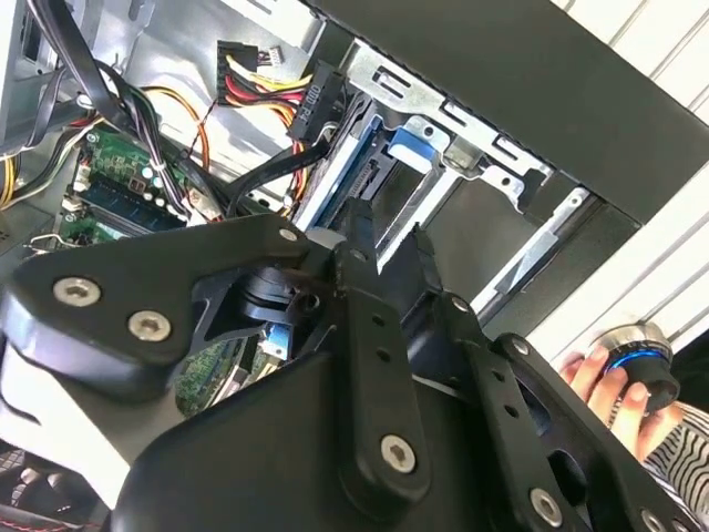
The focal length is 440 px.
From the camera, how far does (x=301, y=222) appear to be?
0.629ft

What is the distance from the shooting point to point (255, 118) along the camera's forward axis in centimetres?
31.4

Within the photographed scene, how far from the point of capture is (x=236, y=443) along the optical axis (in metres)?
0.061

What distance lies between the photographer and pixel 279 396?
7.1cm

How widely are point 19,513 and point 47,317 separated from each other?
0.352 m

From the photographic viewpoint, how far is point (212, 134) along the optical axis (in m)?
0.321

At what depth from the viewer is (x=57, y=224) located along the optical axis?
35.2 cm

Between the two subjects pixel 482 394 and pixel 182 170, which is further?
pixel 182 170

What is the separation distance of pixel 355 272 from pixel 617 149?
10.2cm

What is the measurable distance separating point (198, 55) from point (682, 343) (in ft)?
1.590

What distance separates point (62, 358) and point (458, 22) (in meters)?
0.128

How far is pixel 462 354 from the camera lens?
9.8 cm

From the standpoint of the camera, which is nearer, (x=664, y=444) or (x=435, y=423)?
(x=435, y=423)

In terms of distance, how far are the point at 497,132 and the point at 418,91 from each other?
3.0 centimetres

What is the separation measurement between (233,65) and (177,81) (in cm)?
16.4

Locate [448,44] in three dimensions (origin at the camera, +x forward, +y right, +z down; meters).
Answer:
(0.130, 0.028, -0.065)

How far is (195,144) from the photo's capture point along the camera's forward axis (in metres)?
0.315

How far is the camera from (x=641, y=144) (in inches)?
5.62

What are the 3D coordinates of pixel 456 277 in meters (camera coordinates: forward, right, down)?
(0.258, 0.061, 0.008)

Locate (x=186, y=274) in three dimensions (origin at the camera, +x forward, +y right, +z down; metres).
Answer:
(0.081, -0.031, 0.002)

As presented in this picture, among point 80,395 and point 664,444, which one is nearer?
point 80,395

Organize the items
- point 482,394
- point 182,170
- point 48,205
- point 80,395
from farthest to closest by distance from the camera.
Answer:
point 48,205 → point 182,170 → point 482,394 → point 80,395

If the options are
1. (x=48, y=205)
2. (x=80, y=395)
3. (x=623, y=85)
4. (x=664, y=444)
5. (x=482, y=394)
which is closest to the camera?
(x=80, y=395)
